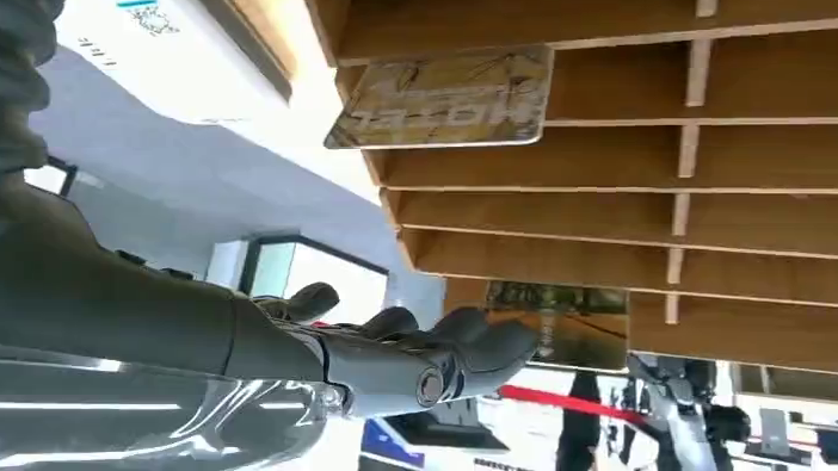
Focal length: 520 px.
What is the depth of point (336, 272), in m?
3.764
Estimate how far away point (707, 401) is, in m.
1.722
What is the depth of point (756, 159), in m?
0.154
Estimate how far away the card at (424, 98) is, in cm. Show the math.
Physical span ≈ 5.6 cm
Edge pixels: (345, 102), (547, 94)
Apparent span = √((547 − 345)² + (102 − 94)²) = 202 px
Depth = focal length × physical span / apparent span = 520 × 5.6 / 202 = 14.4 cm
